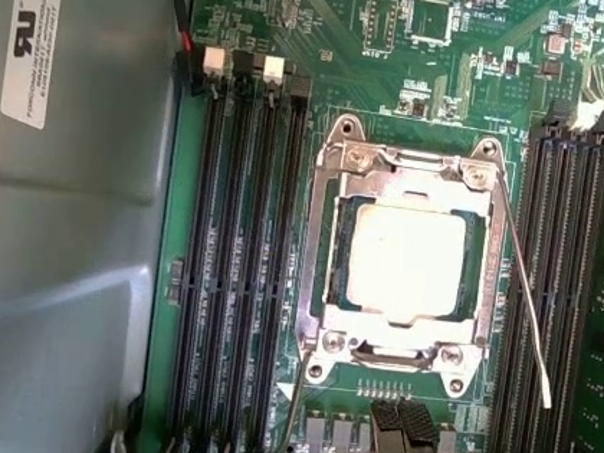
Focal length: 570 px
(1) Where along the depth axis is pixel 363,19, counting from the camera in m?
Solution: approximately 0.219 m
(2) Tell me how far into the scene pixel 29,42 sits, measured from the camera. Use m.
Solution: approximately 0.108 m
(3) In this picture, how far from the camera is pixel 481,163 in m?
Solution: approximately 0.214 m
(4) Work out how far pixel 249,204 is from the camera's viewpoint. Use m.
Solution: approximately 0.215 m
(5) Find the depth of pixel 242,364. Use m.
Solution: approximately 0.213 m
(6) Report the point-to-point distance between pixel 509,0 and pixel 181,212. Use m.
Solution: approximately 0.151 m
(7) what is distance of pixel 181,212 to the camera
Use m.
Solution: approximately 0.217 m
